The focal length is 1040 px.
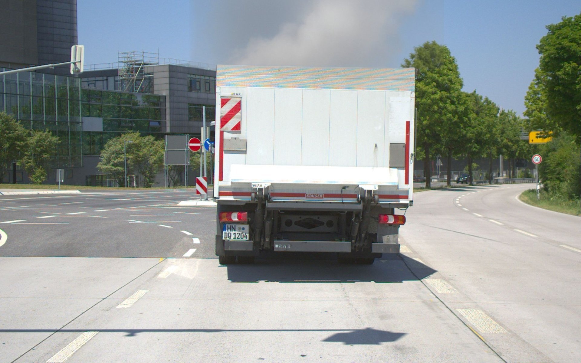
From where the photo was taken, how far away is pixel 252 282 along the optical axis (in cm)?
1354

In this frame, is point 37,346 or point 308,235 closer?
point 37,346

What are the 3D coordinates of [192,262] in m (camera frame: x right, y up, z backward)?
(-1.49, -1.31, -16.11)

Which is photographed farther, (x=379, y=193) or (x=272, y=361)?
(x=379, y=193)

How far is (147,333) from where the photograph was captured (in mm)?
9330

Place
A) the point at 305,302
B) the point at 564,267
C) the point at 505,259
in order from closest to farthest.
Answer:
1. the point at 305,302
2. the point at 564,267
3. the point at 505,259

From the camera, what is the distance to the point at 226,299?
1170cm

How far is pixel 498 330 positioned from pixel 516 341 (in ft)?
2.04

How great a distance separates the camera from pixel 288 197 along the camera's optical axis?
1269cm

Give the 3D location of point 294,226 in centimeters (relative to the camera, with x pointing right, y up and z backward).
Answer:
(8, -62, -1341)

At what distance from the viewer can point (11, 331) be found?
9.40 m

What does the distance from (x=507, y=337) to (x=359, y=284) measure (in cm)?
409

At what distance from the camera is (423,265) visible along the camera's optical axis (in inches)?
628

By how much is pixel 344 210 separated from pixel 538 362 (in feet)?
15.8

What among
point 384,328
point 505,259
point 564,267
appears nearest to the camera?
point 384,328

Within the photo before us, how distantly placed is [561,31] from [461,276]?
43810mm

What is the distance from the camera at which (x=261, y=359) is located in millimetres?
8190

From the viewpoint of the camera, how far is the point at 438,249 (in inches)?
767

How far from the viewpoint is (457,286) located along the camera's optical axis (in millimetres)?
13335

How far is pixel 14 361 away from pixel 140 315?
8.28 feet

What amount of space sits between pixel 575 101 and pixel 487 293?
4361 cm

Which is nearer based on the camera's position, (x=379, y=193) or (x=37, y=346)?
(x=37, y=346)

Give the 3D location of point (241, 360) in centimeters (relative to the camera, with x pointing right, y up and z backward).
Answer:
(-37, -143, -817)
